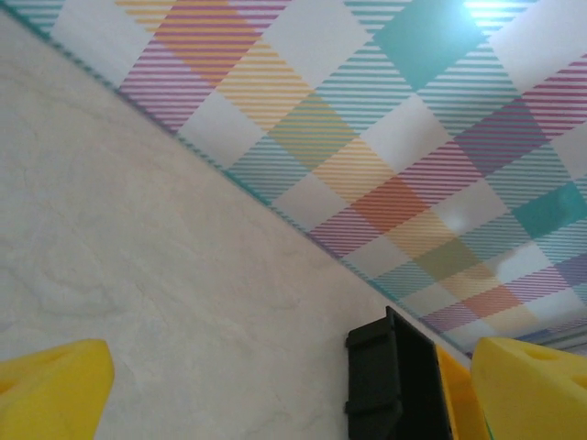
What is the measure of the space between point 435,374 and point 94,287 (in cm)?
44.9

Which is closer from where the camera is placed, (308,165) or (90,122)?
(90,122)

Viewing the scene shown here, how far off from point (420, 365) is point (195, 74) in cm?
49.9

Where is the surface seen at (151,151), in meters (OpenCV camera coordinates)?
(-0.163, -0.083, 0.429)

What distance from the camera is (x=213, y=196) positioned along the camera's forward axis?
0.469m

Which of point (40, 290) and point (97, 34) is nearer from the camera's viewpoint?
point (40, 290)

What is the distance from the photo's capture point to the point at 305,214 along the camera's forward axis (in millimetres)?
584

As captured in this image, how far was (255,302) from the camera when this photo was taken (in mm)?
432

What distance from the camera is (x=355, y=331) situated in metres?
0.518

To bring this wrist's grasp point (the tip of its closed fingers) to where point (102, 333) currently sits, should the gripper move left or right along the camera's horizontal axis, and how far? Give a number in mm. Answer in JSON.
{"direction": "left", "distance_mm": 153}

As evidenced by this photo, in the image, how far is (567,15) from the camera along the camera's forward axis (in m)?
0.371

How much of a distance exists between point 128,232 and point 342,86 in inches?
11.62

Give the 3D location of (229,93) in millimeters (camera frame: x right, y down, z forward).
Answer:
(-73, -160, 451)

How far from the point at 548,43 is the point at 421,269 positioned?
0.396m

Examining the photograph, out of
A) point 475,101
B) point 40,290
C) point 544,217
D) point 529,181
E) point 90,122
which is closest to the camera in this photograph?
point 40,290

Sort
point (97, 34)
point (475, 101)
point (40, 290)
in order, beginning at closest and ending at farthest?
point (40, 290) < point (97, 34) < point (475, 101)

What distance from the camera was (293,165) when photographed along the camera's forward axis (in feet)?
1.703

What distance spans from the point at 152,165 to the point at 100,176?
68mm

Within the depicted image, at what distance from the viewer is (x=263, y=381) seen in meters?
0.383

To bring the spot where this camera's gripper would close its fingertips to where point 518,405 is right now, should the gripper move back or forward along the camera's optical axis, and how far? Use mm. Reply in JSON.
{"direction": "back", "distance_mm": 17}

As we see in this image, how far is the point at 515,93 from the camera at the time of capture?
42.8 cm

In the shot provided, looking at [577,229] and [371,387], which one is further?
[577,229]

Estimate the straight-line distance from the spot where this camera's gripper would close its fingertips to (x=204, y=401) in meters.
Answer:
0.277

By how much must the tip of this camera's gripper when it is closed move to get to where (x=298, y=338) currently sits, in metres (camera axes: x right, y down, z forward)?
(0.012, 0.113, 0.360)

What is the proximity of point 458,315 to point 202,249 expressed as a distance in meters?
0.600

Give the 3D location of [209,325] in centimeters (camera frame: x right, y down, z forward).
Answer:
(-8.1, 10.7, 36.8)

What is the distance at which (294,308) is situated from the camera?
478 millimetres
